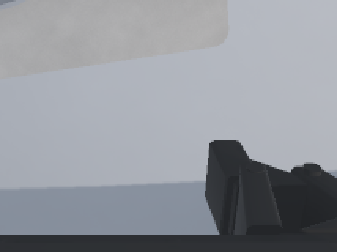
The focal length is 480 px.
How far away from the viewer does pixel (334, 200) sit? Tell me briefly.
About 13 cm from the camera.
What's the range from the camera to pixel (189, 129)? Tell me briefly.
It's about 38 cm away.
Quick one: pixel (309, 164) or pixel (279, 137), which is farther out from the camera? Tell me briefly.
That's pixel (279, 137).
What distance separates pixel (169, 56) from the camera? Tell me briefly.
35 cm or so.
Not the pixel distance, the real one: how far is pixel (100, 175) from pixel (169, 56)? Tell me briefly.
I'd say 11 cm.
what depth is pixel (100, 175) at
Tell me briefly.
38 cm.
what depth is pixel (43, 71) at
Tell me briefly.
Its depth is about 34 cm.
